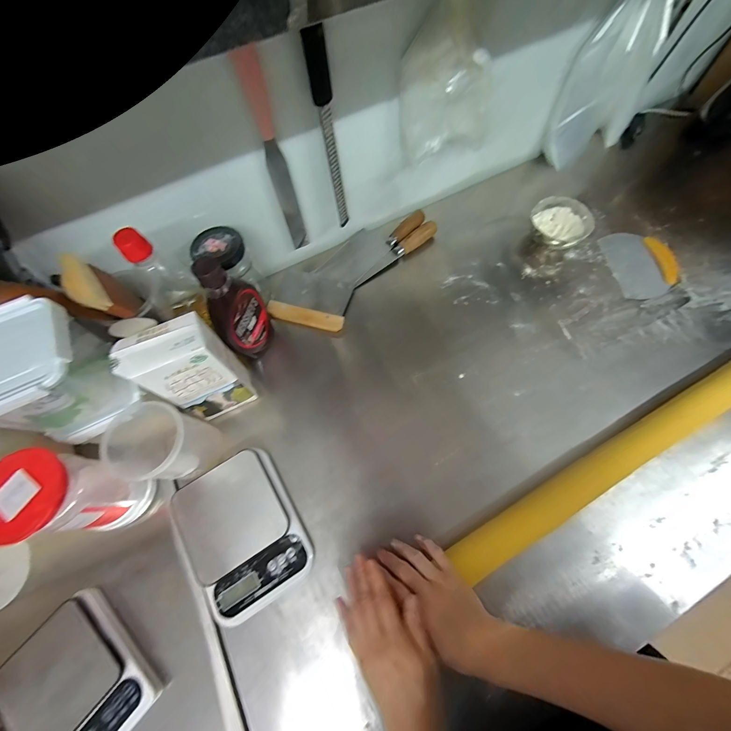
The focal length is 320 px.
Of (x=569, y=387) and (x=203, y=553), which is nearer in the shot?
(x=203, y=553)

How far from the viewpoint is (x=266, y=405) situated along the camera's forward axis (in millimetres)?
591

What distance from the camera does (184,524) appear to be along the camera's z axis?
465 millimetres

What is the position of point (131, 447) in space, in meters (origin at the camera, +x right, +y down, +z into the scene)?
(-0.331, 0.115, 0.449)

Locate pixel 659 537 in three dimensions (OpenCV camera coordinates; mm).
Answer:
(420, 246, 453)

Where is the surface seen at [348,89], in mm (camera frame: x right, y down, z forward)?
(-26, -437, 503)

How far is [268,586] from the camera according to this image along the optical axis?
1.420 feet

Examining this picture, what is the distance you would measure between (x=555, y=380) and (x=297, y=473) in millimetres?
456

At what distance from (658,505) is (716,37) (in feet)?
3.78

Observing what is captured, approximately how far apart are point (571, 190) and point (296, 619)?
3.497ft

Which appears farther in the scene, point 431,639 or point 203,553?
point 203,553

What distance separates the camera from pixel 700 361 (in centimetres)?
55.4

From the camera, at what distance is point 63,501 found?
0.37 m

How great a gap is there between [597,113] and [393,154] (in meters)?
0.57

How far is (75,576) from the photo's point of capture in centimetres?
45.4

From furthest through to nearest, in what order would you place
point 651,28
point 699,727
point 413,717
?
point 651,28
point 413,717
point 699,727

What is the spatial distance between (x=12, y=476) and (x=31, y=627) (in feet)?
0.83

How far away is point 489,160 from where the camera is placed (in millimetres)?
855

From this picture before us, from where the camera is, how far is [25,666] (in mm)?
377

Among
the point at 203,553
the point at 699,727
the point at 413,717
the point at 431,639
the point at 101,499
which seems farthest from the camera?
the point at 203,553

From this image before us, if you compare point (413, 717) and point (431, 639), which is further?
point (431, 639)

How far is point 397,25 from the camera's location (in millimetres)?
431

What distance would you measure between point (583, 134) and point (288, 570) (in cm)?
114.5
